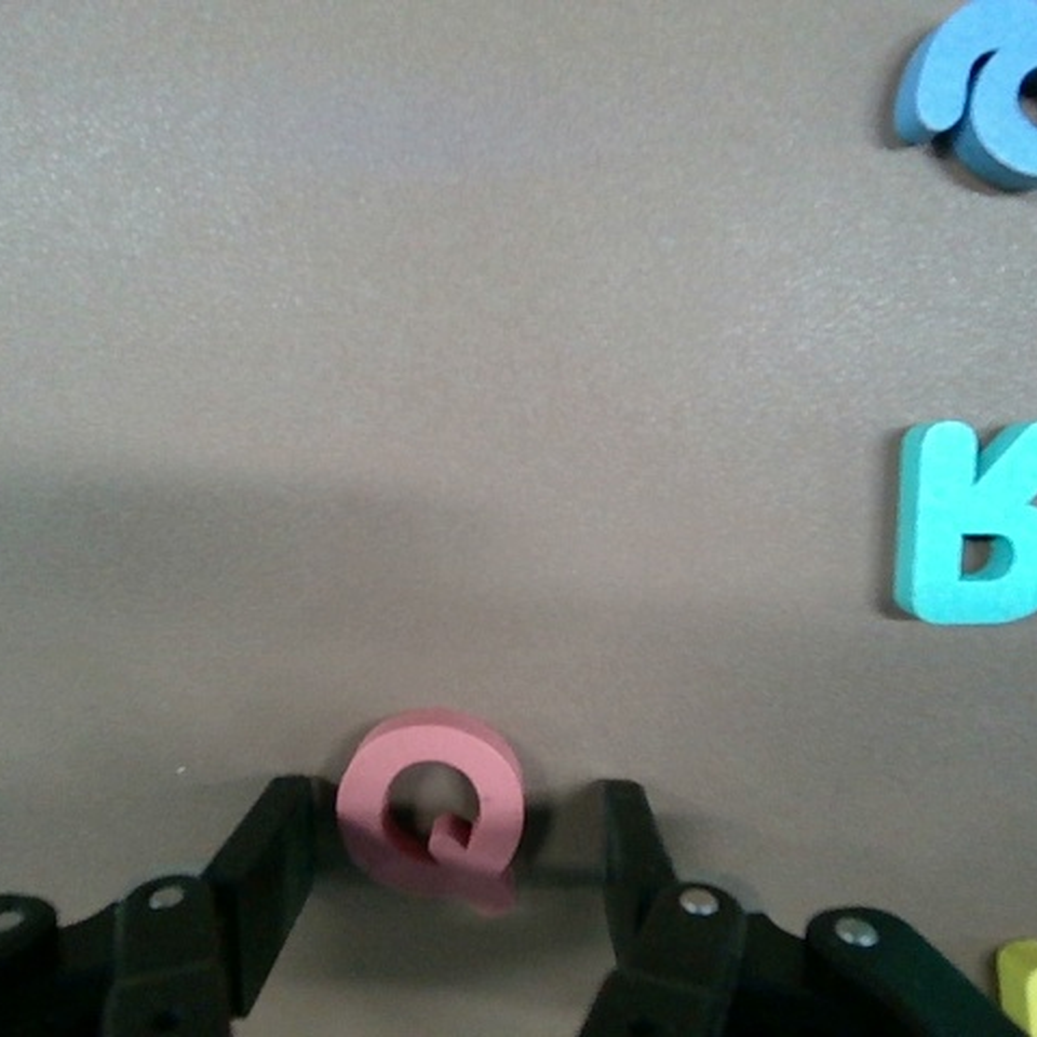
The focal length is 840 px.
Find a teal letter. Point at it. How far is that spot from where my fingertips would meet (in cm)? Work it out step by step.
Where the fingertips would meet: at (457, 844), depth ≈ 16.4 cm
Teal letter: at (962, 491), depth ≈ 13.7 cm
Forward = object depth - fingertip depth = 13.7 - 16.4 = -2.7 cm
Right of the fingertips ≈ 8.5 cm
Down from the fingertips ≈ -6.8 cm
Distance = √(forward² + right² + down²) = √((-2.7)² + 8.5² + (-6.8)²) = 11.2 cm
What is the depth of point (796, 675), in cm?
14.8
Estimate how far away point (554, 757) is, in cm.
15.0
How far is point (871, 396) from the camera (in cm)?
14.2
